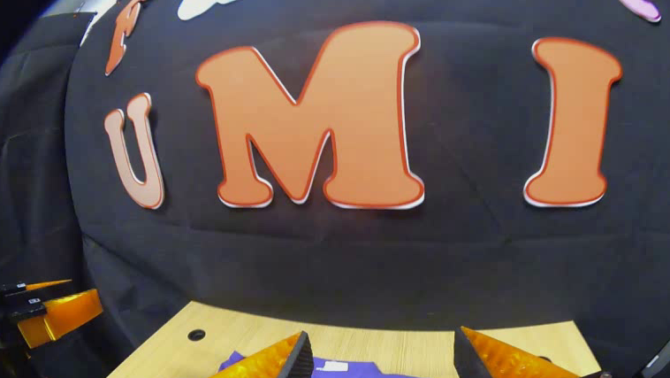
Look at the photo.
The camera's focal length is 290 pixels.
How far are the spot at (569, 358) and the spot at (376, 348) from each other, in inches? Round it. Around 18 inches.
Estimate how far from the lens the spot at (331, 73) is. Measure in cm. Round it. Around 35 centimeters.
